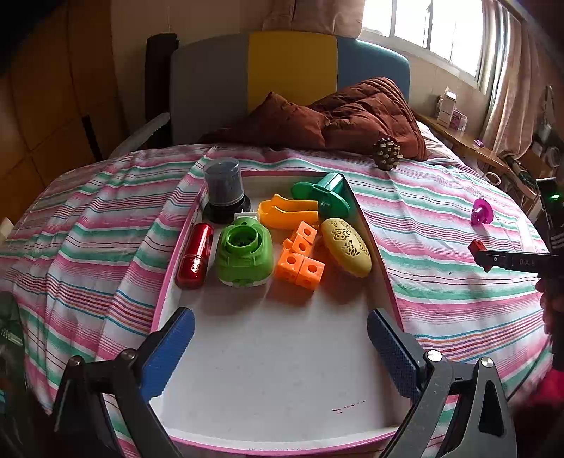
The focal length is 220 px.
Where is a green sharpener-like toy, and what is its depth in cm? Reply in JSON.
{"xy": [244, 251], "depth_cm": 17.2}
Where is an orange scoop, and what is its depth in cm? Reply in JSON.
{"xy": [287, 211], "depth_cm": 23.9}
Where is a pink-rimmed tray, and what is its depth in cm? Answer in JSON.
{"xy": [161, 299], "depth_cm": 15.3}
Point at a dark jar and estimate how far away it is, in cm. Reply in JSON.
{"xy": [224, 190], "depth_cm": 22.7}
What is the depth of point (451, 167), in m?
0.45
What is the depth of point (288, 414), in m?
0.12
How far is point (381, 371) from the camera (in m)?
0.14
